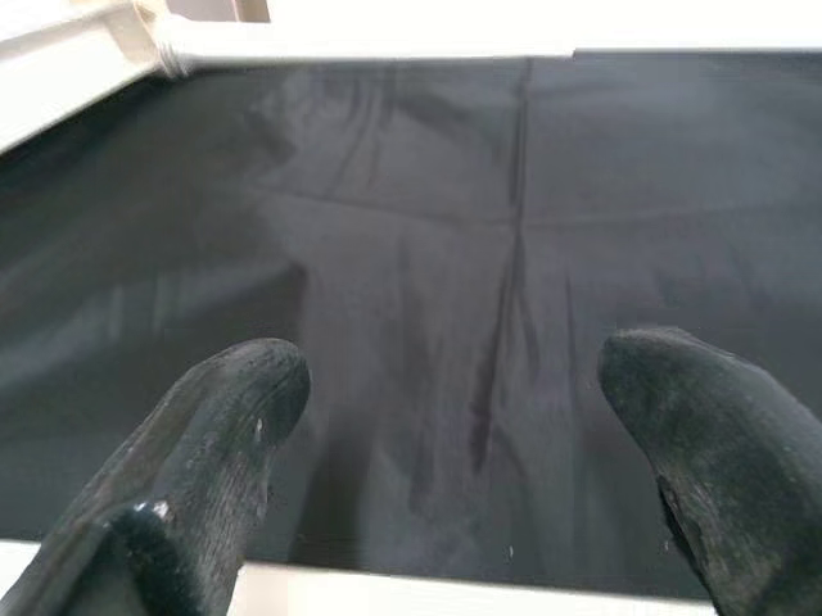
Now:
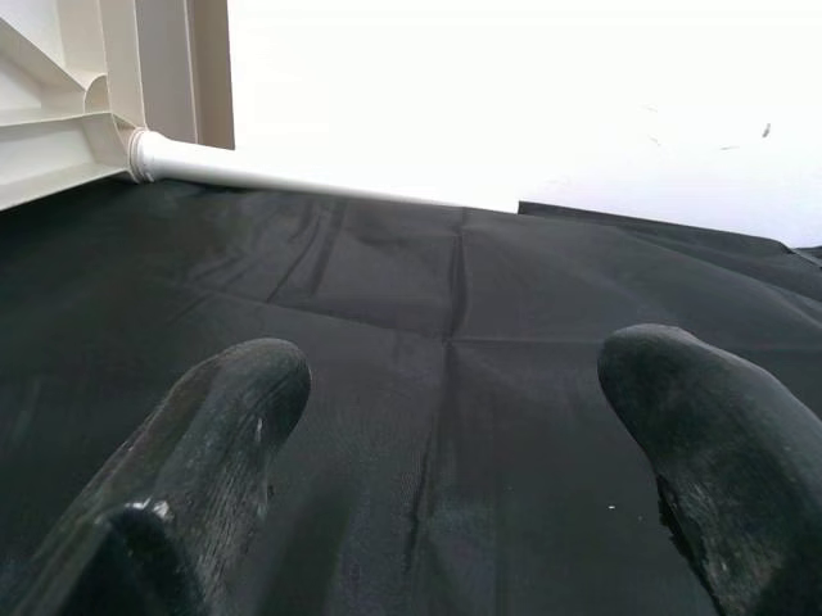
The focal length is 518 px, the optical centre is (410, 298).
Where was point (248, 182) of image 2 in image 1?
[288, 63]
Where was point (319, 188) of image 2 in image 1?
[364, 59]
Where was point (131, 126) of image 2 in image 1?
[153, 13]
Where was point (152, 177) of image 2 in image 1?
[186, 71]
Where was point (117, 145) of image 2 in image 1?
[145, 38]
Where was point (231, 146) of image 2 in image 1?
[267, 19]
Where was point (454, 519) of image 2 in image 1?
[533, 423]
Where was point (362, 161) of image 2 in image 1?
[409, 20]
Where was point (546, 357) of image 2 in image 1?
[629, 237]
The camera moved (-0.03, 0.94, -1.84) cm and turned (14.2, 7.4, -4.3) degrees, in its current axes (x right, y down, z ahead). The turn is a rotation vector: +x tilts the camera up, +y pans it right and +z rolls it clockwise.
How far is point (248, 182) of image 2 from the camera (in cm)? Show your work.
Same point in image 1: (288, 63)
Lens distortion: small
Without the rotation = (288, 63) rotated by (-14.2, -7.4, 4.3) degrees = (240, 189)
Parallax in x = 240 − 248 = -8 px, too small to triangulate
Estimated depth ≈ 48.9 cm
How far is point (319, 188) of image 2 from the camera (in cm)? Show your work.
Same point in image 1: (364, 59)
Lens distortion: small
Without the rotation = (364, 59) rotated by (-14.2, -7.4, 4.3) degrees = (314, 194)
Parallax in y = 194 − 188 = 6 px, too small to triangulate
Estimated depth ≈ 49.9 cm
